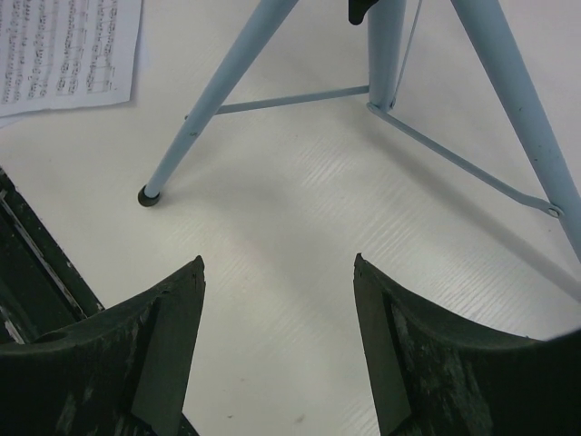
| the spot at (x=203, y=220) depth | 14 in. |
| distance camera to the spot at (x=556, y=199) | 7 in. |
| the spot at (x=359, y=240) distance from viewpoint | 13 in. |
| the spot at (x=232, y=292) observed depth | 14 in. |
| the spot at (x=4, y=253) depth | 16 in. |
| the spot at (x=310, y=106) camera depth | 14 in. |
